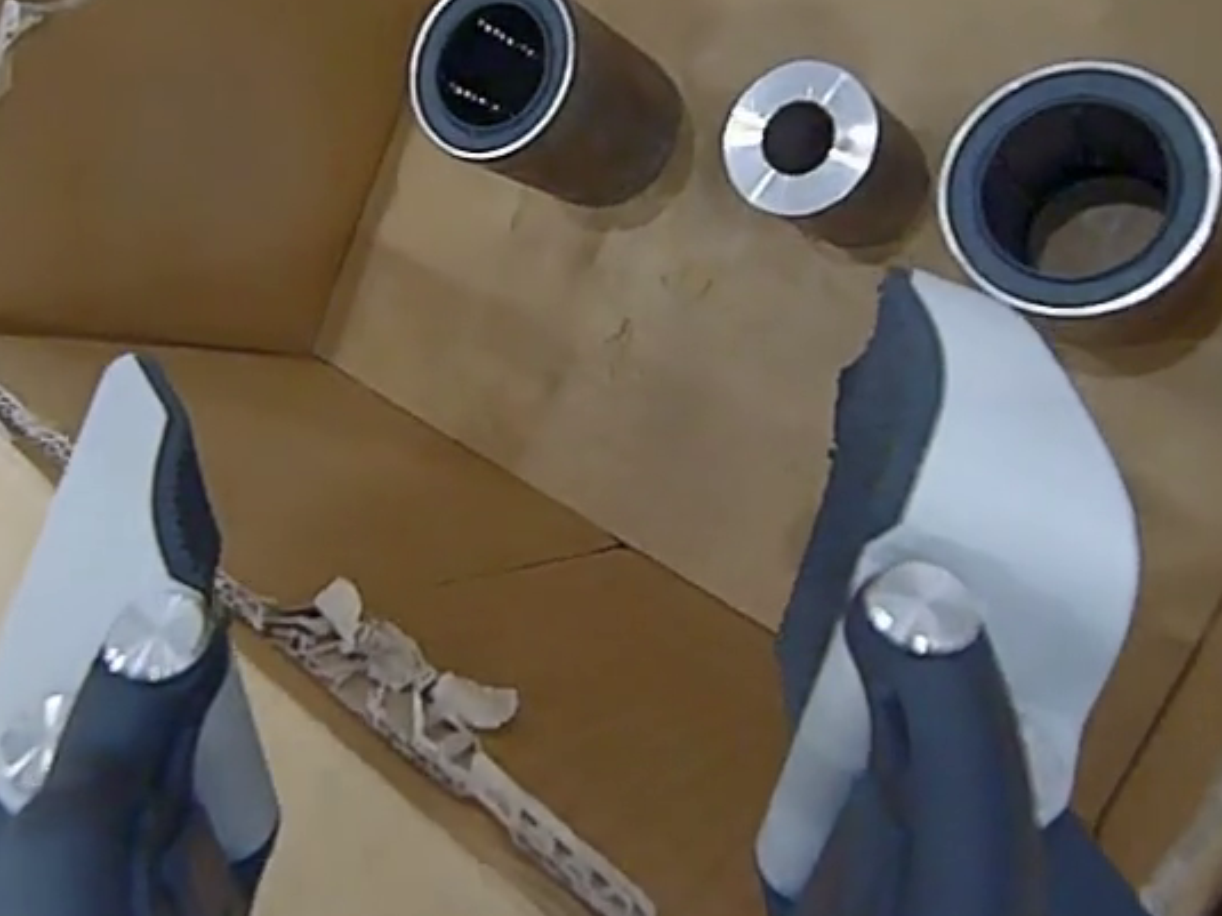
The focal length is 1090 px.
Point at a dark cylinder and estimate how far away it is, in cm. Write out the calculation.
Location: (606, 129)
Edges: (419, 35), (677, 139)
Size in pixels = √((677 - 419)² + (139 - 35)²) = 278 px
Actual size ≈ 8.0 cm
Depth = focal length · actual size / size in pixels = 1090 · 8.0 / 278 = 31.4 cm
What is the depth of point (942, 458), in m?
0.09
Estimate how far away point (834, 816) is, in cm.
8.0
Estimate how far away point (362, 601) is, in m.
0.22
